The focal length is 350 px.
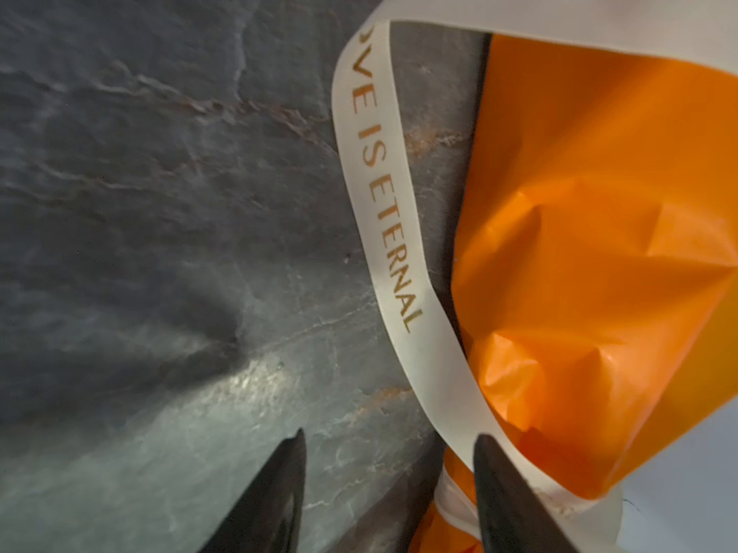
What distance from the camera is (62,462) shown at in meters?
0.091

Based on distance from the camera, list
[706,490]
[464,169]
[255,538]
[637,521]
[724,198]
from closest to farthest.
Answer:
[255,538], [724,198], [464,169], [706,490], [637,521]

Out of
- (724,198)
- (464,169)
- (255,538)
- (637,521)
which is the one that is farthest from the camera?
(637,521)

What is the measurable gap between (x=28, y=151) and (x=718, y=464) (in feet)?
2.809

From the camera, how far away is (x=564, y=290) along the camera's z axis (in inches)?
4.42

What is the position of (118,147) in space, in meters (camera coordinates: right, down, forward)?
(-0.054, -0.026, 0.076)

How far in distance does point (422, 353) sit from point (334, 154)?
0.299 feet

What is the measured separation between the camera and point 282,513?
80mm

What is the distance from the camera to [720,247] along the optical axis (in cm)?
9.5

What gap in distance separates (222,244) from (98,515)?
0.252 ft

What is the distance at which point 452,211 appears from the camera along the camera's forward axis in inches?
5.62

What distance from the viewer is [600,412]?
0.411 feet

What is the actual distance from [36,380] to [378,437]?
0.121 meters

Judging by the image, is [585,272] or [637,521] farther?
[637,521]

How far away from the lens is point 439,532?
176 millimetres

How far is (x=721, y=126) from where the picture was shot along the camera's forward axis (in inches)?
3.32

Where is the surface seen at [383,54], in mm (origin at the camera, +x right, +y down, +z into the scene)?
(4, -63, 103)

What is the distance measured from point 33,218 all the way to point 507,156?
0.411 ft

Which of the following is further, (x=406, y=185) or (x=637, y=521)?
(x=637, y=521)

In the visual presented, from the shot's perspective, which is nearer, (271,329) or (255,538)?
(255,538)

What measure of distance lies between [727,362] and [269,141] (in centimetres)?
17.4

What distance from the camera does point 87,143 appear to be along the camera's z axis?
0.240ft

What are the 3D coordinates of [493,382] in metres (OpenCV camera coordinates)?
(0.047, 0.037, 0.131)
